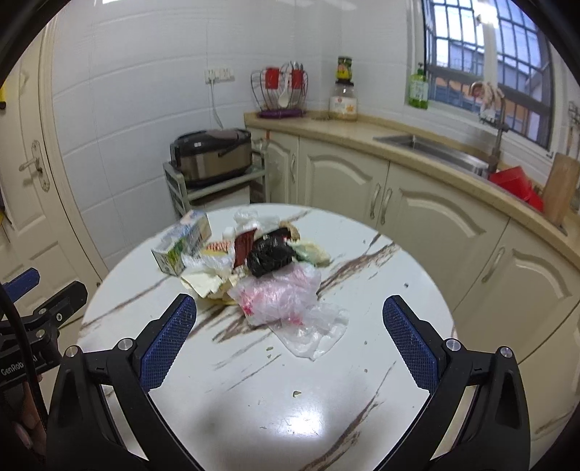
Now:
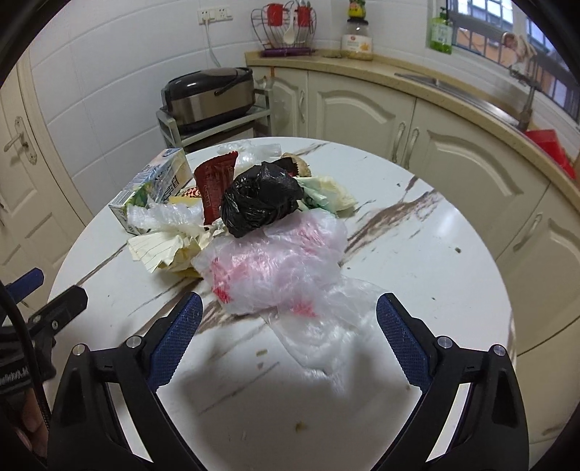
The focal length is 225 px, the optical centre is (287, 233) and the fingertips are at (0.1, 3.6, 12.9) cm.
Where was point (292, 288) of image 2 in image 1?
[288, 307]
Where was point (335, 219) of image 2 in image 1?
[314, 267]
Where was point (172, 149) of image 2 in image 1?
[197, 212]
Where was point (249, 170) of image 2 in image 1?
[266, 240]
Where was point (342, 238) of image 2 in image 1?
[318, 279]
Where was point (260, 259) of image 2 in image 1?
[270, 290]
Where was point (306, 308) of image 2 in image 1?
[297, 319]
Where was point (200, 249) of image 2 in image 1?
[231, 284]
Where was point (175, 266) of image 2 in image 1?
[215, 294]
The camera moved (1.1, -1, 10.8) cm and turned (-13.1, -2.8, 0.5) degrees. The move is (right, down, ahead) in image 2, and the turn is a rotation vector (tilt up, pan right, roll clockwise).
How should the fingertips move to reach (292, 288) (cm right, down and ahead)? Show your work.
Match in image 1: (288, 307)
Lens distortion: too large to triangulate
Depth by eye ≈ 14.0 cm
Right of the camera = (x - centre x) · depth / focal length = (292 - 287) · 14.0 / 225 = 0.3 cm
Down from the camera = (y - centre y) · depth / focal length = (288 - 233) · 14.0 / 225 = 3.4 cm
From the fingertips = (right, down, depth) - fingertips = (0.3, 3.4, 14.0) - (0.1, 3.6, 12.9) = (0.2, -0.2, 1.1) cm
Between the fingers? maybe
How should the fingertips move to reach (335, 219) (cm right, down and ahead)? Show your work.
Match in image 1: (314, 267)
Lens distortion: small
Corrected for the turn = (314, 267) rotated by (13.1, 2.8, -0.5) degrees = (325, 215)
Disparity in x = 325 - 335 = -10 px
Pixels from centre = 325 - 287 = 38 px
Depth = (focal length · move right - pixels from centre · move ahead) / disparity = (225 · 1.1 - 38 · 10.8) / (-10) = (247.5 - 410.4) / (-10) = -162.9 / (-10) = 16.3 cm
Right of the camera = (x - centre x) · depth / focal length = (335 - 287) · 16.3 / 225 = 3.5 cm
Down from the camera = (y - centre y) · depth / focal length = (219 - 233) · 16.3 / 225 = -1.0 cm
From the fingertips = (right, down, depth) - fingertips = (3.5, -1.0, 16.3) - (0.1, 3.6, 12.9) = (3.4, -4.6, 3.4) cm
Between the fingers? no
